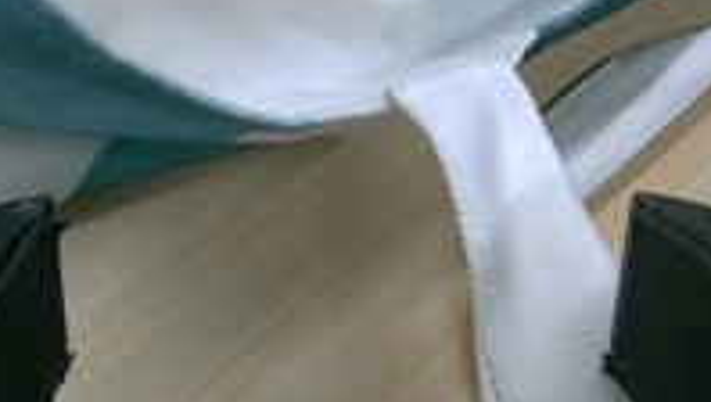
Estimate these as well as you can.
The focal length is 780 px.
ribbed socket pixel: not in frame
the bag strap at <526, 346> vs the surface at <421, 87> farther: the surface at <421, 87>
